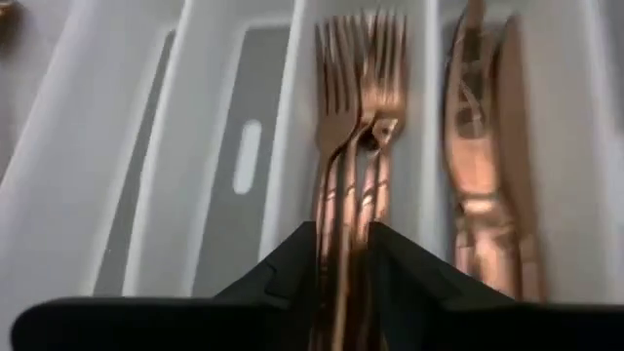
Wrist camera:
camera range to point (128, 50): 7 inches
point (243, 143) vs point (292, 178) nearer camera: point (292, 178)
closer to viewer point (475, 106) vs point (206, 181): point (475, 106)
Euclidean distance point (292, 178) to point (243, 143): 2 inches
closest to lens, point (607, 72) or point (13, 308): point (607, 72)
